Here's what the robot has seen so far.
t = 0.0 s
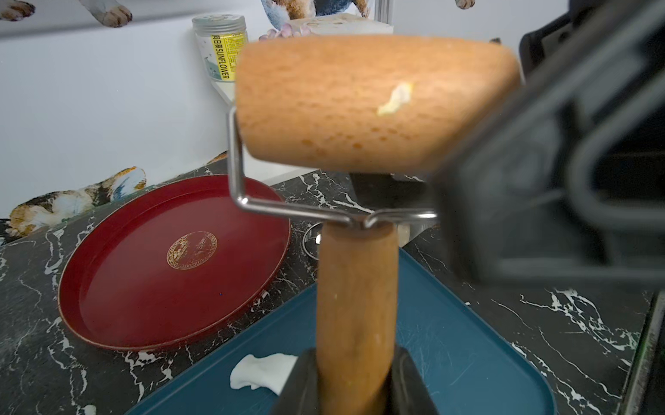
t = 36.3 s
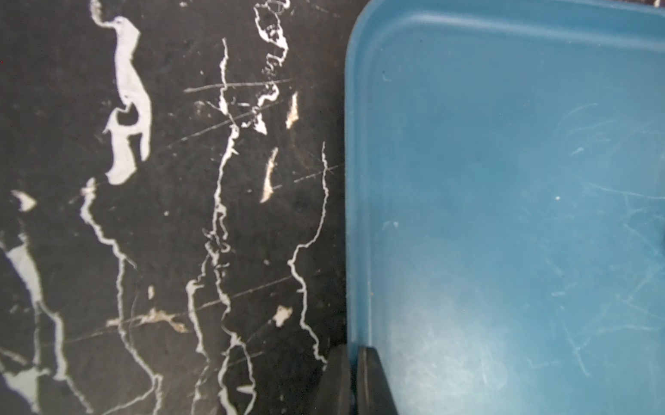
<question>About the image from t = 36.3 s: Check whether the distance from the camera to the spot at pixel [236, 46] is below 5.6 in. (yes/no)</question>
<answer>Yes.</answer>
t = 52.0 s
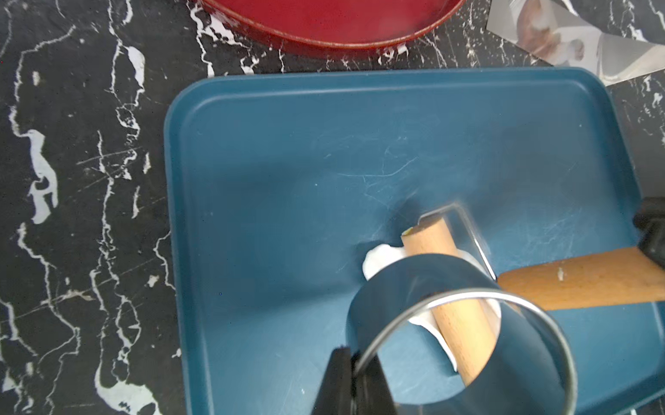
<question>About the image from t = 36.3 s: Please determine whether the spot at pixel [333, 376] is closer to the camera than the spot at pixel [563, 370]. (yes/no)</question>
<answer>Yes.</answer>
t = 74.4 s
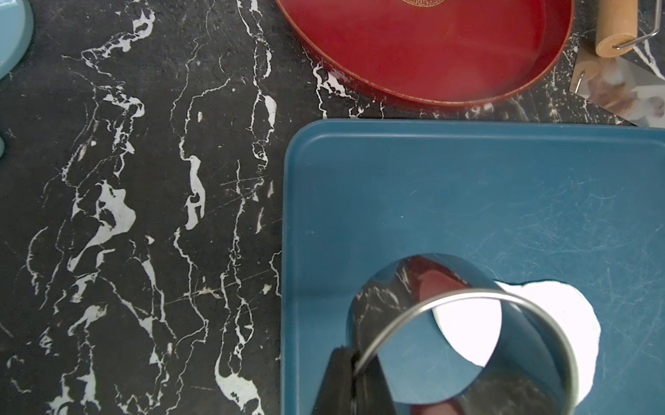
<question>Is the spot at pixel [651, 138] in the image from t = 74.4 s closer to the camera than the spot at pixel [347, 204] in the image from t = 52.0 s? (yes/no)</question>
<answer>No.</answer>
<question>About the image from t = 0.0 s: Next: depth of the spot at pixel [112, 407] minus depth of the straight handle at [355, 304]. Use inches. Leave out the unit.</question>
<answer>9.6</answer>
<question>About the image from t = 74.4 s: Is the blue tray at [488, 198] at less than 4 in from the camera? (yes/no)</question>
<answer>No.</answer>
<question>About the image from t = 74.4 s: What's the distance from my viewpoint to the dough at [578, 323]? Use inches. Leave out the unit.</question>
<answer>7.8</answer>
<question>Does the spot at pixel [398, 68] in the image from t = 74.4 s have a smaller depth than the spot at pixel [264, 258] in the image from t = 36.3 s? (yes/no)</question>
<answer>No.</answer>
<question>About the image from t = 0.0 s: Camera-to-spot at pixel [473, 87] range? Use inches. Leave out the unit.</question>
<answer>2.4</answer>
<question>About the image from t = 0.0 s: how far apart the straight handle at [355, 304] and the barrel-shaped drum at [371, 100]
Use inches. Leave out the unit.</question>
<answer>1.9</answer>
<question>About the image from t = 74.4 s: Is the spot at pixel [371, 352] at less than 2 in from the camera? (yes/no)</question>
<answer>No.</answer>
